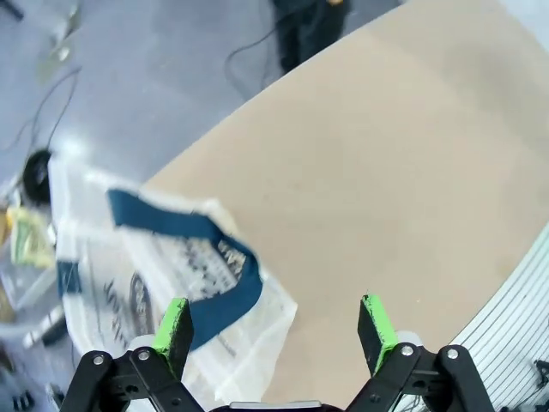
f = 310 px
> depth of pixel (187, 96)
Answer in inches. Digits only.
57.6
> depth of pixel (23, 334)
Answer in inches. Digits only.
59.7
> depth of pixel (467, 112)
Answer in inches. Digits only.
21.0
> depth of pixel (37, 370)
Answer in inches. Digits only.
60.9
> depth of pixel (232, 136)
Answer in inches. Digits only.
21.9
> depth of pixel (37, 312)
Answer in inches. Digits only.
61.5
